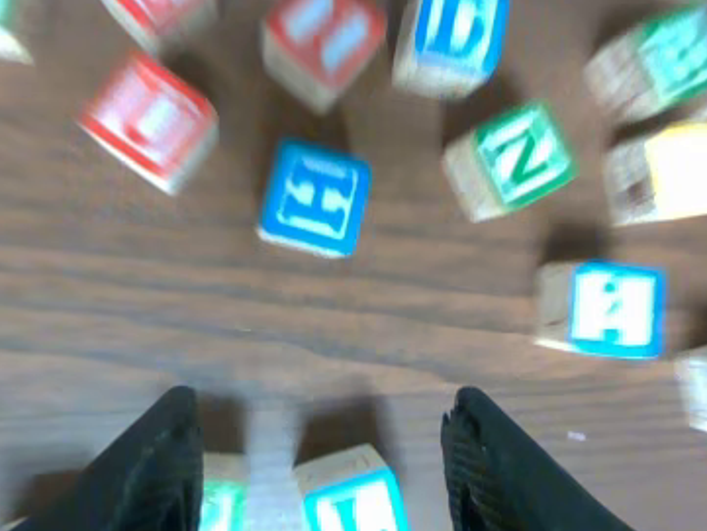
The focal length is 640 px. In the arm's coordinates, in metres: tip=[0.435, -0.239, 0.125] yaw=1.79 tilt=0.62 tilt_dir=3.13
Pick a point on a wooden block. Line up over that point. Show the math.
Wooden block: pixel (345, 482)
Spot straight below the gripper: (253, 347)
Offset right in the image ≈ 0.027 m
Offset up in the image ≈ -0.039 m
Image right, in the arm's axes = (cos(yaw), sin(yaw)) = (cos(1.79), sin(1.79)) = (-0.217, 0.976)
Image up, in the arm's axes = (-sin(yaw), cos(yaw)) = (-0.976, -0.217)
Move = offset right × image right + offset up × image up = 0.027 × (-0.217, 0.976) + (-0.039) × (-0.976, -0.217) = (0.032, 0.035) m
Goal = tip + move = (0.435, -0.239) + (0.032, 0.035) = (0.467, -0.204) m
Length of the move = √(0.032² + 0.035²) = 0.047 m
Already lined up (within 0.02 m)? 0.047 ≥ 0.02, so no
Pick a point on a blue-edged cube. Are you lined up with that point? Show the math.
Blue-edged cube: pixel (320, 179)
Spot straight below the gripper: (253, 347)
Offset right in the image ≈ 0.017 m
Offset up in the image ≈ 0.056 m
Image right, in the arm's axes = (cos(yaw), sin(yaw)) = (cos(1.79), sin(1.79)) = (-0.217, 0.976)
Image up, in the arm's axes = (-sin(yaw), cos(yaw)) = (-0.976, -0.217)
Move = offset right × image right + offset up × image up = 0.017 × (-0.217, 0.976) + 0.056 × (-0.976, -0.217) = (-0.058, 0.004) m
Goal = tip + move = (0.435, -0.239) + (-0.058, 0.004) = (0.377, -0.235) m
Length of the move = √((-0.058)² + 0.004²) = 0.058 m
Lined up (within 0.02 m)? 0.058 ≥ 0.02, so no
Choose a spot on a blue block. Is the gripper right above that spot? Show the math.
Blue block: pixel (615, 290)
Spot straight below the gripper: (253, 347)
Offset right in the image ≈ 0.119 m
Offset up in the image ≈ 0.020 m
Image right, in the arm's axes = (cos(yaw), sin(yaw)) = (cos(1.79), sin(1.79)) = (-0.217, 0.976)
Image up, in the arm's axes = (-sin(yaw), cos(yaw)) = (-0.976, -0.217)
Move = offset right × image right + offset up × image up = 0.119 × (-0.217, 0.976) + 0.020 × (-0.976, -0.217) = (-0.045, 0.112) m
Goal = tip + move = (0.435, -0.239) + (-0.045, 0.112) = (0.390, -0.127) m
Length of the move = √((-0.045)² + 0.112²) = 0.121 m
Lined up (within 0.02 m)? 0.121 ≥ 0.02, so no
